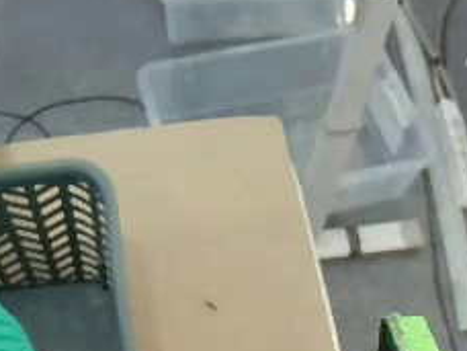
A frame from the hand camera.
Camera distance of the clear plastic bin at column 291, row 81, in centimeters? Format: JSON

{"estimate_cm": 160.9}

